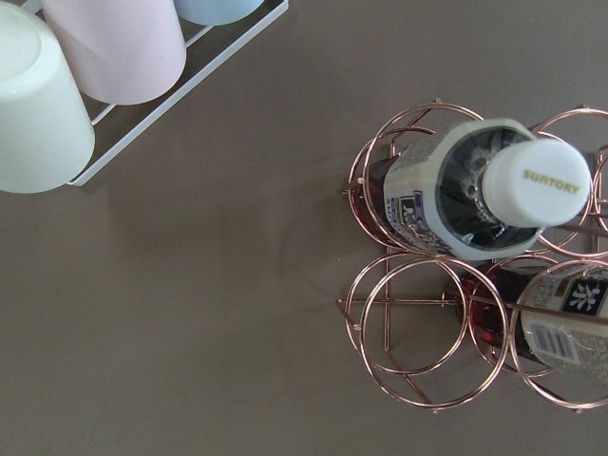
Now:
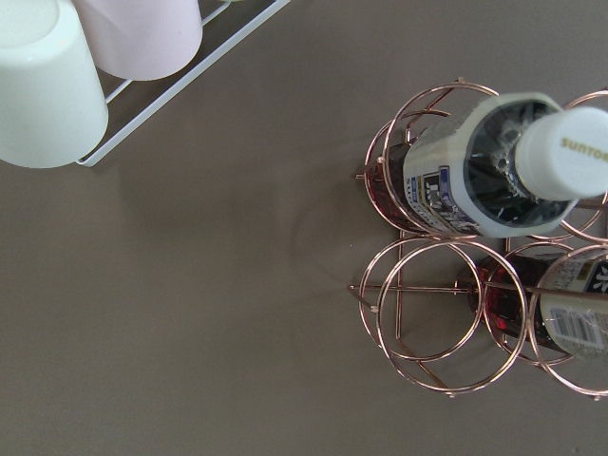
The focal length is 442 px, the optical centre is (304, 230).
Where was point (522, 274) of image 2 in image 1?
[505, 288]
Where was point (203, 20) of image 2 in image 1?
[187, 42]
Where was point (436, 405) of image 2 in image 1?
[426, 416]
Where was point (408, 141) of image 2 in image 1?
[393, 156]
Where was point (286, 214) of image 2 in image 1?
[274, 230]
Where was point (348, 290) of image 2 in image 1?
[336, 304]
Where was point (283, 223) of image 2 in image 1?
[271, 239]
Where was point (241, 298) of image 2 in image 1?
[231, 314]
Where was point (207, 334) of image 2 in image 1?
[198, 350]
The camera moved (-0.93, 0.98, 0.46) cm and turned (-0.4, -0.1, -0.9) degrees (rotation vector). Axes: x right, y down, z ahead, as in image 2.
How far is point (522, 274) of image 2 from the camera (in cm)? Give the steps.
Match in image 1: (505, 288)
Lens distortion: small
With the camera's turn undone = (505, 288) rotated by (0.4, 0.1, 0.9) degrees = (505, 288)
Disparity in x = 505 − 522 = -17 px
Pixels from centre = 505 − 304 = 201 px
Depth = (focal length × move right − pixels from centre × move ahead) / disparity = (442 × (-0.93) − 201 × 0.46) / (-17) = (-411.06 − 92.46) / (-17) = -503.52 / (-17) = 29.6 cm
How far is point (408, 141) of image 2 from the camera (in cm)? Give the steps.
Match in image 1: (393, 156)
Lens distortion: small
With the camera's turn undone = (393, 156) rotated by (0.4, 0.1, 0.9) degrees = (395, 154)
Disparity in x = 395 − 408 = -13 px
Pixels from centre = 395 − 304 = 91 px
Depth = (focal length × move right − pixels from centre × move ahead) / disparity = (442 × (-0.93) − 91 × 0.46) / (-13) = (-411.06 − 41.86) / (-13) = -452.92 / (-13) = 34.8 cm
